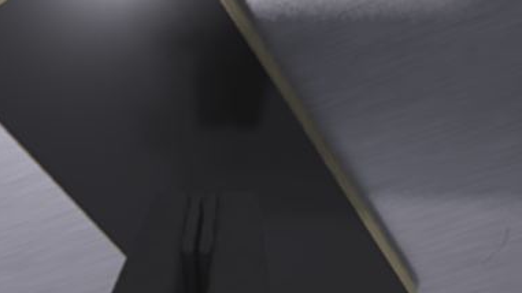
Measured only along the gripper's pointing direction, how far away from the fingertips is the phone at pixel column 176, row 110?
1.3 in

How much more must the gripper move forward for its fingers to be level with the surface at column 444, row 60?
1.5 in

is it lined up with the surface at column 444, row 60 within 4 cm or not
no

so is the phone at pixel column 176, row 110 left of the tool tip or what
yes

